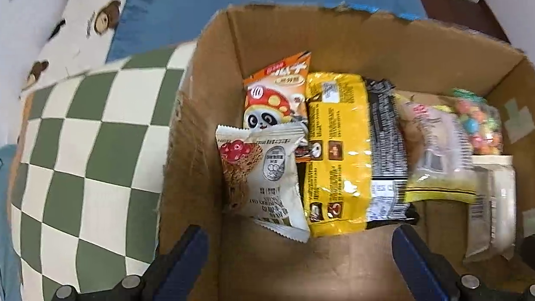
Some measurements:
For grasp planning: is the width of the yellow packet near x=338, y=169 less than 2 cm? Reply YES or NO.
Answer:
NO.
In the wrist camera image, which vertical direction is the cardboard box near x=269, y=295 from the orange packet near x=276, y=91? Reply with down or up.
Answer:
down
From the yellow packet near x=338, y=169 to the orange packet near x=276, y=91: what is the 3D move in camera-relative left/right, up/down and forward/back? Use cm. Count right and up and forward as positive.
Answer:
(-5.1, +6.6, +1.0)
